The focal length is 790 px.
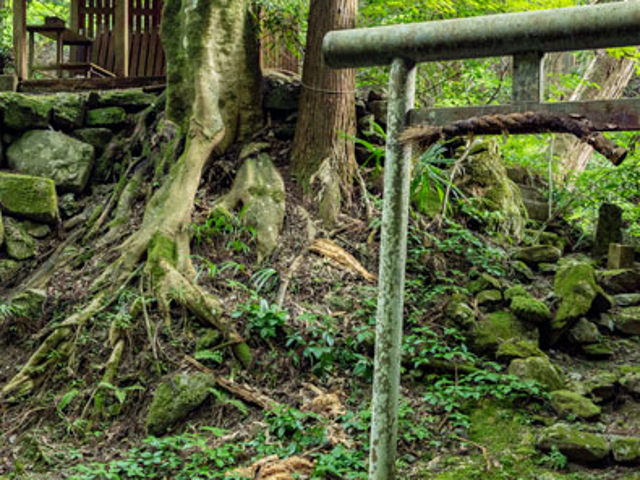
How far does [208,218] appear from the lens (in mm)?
7037

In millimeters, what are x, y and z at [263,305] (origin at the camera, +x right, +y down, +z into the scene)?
(-447, 513, 6155)

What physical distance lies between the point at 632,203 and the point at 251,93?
5.32m

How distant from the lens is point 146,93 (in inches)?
347

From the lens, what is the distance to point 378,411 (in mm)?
3919

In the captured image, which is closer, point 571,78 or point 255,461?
point 255,461

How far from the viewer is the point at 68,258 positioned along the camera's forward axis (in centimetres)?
702

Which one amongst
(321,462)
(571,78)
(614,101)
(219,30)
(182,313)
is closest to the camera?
(614,101)

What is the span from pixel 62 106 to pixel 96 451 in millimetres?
4448

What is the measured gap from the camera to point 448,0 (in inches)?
319

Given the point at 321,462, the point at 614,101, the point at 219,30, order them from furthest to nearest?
the point at 219,30 > the point at 321,462 > the point at 614,101

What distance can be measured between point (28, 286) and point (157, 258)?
128 cm

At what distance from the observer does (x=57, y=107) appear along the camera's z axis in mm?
8337

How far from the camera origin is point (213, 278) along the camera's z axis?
21.6ft

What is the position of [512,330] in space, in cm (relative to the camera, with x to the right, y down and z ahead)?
(151, 71, 629)

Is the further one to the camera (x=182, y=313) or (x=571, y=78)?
(x=571, y=78)

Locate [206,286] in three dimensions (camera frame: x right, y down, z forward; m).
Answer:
(-0.95, 0.38, 6.50)

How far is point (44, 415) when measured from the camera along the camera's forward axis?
5580 millimetres

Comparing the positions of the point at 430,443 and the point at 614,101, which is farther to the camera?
the point at 430,443

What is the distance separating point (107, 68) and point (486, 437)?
8.86 m

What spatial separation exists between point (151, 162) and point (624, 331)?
180 inches

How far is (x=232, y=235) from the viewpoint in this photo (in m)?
6.99

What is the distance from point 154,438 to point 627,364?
3646mm
